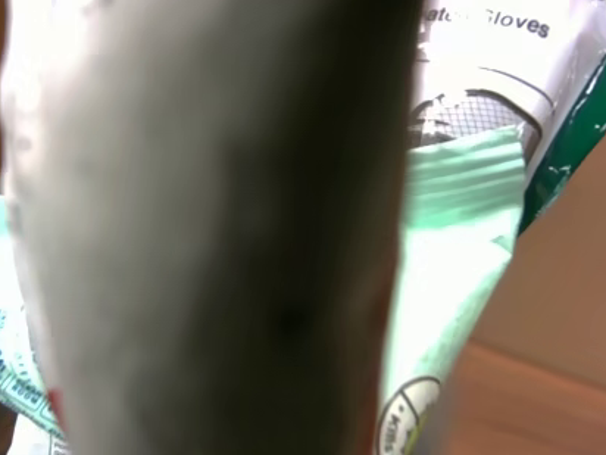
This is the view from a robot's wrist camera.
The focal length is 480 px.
Q: What's the distance to the spot at column 584, row 236 from the camera position, in centimeters? Just the number.
A: 50.0
Q: What is the distance between the camera and the spot at column 577, row 370, in centimeters? Just the number.
A: 63.1
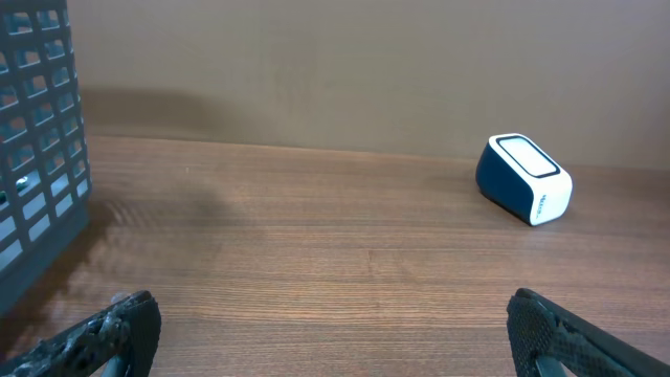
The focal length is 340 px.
Q: What's the distance to the spot at column 443, row 140 from the camera position, in centimeters? Just the number.
A: 63.7
Q: What is the distance between the camera and the spot at column 422, row 298, in centimeters? Just the number.
A: 33.0
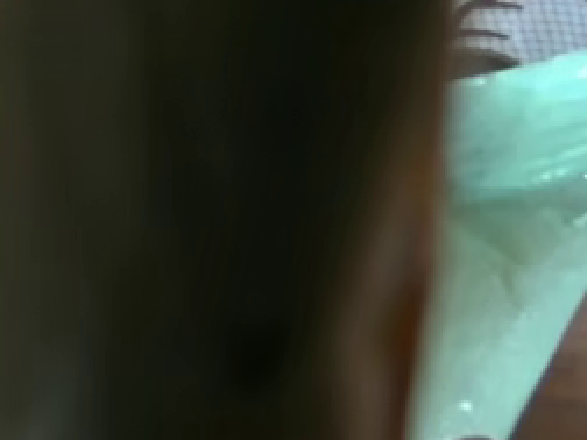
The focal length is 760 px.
Q: What's the distance to the spot at column 571, row 112 from the camera position, in centimeters? Just the number.
A: 15.3
Q: What is the distance between the camera and the spot at column 92, row 112, in centimeters? Just the number.
A: 16.5
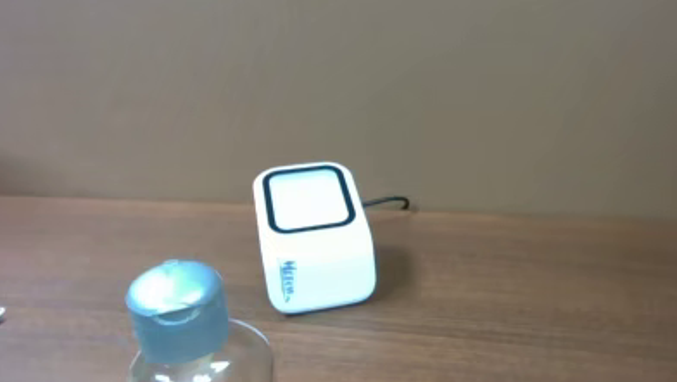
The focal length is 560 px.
Q: What's the distance to the spot at column 215, row 215 from the camera position, in centimeters? Just the number.
A: 67.2
Q: What is the distance between the camera and the spot at column 244, row 61, in centimeters? Just the number.
A: 63.2
